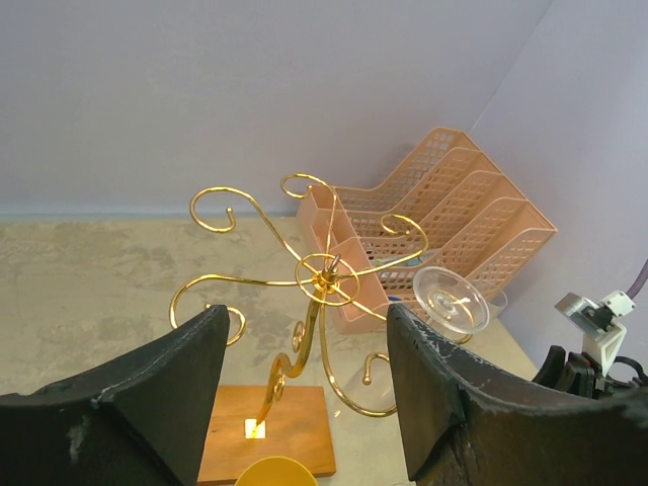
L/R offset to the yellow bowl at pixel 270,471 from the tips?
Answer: It's 1.8 in to the left.
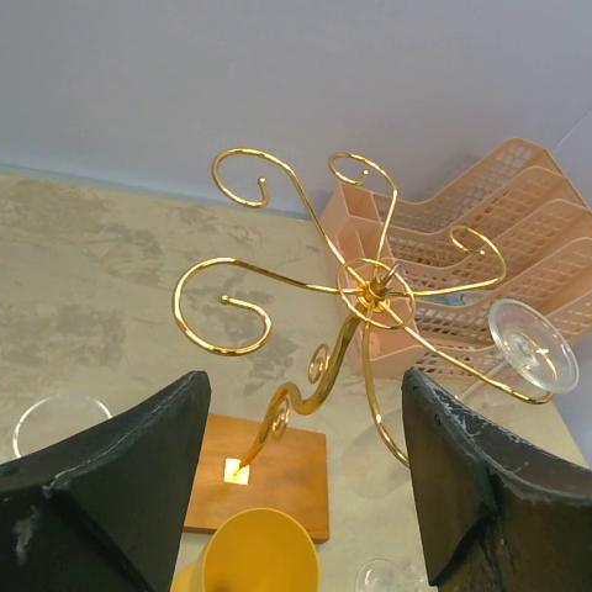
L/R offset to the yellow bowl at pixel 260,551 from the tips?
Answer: It's 1.8 in to the left.
